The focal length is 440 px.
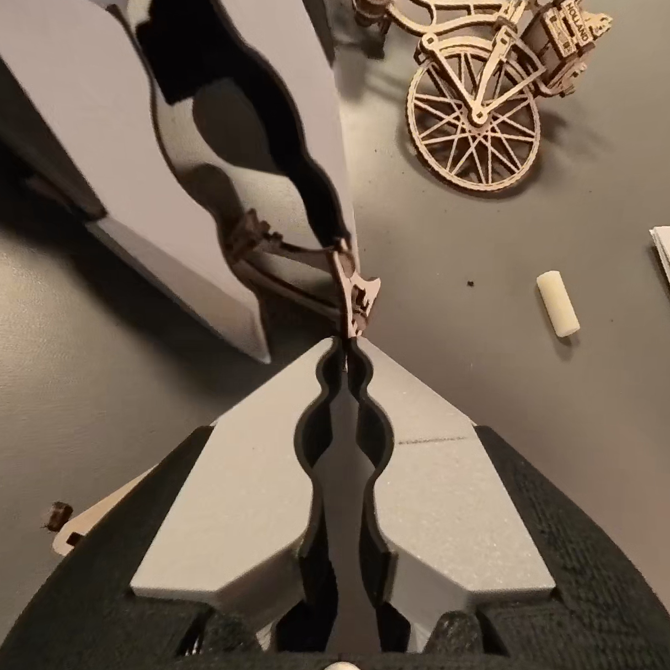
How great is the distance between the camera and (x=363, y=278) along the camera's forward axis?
161 mm

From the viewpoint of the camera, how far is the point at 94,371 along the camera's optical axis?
137mm

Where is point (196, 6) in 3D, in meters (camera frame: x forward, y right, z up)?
(0.119, -0.034, 0.078)

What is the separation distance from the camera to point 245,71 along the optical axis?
129 mm

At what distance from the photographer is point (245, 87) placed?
0.14 metres

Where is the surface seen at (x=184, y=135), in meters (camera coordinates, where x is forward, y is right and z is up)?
(0.181, -0.057, 0.074)

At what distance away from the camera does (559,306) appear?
18.6 centimetres

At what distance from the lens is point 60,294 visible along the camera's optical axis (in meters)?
0.14

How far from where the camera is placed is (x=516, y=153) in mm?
226

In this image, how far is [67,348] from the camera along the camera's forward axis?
0.14 m

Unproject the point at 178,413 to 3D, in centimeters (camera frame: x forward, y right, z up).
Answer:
(13.8, -4.9, -2.5)

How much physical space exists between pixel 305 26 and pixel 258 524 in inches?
5.03

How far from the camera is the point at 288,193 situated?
18.2 cm
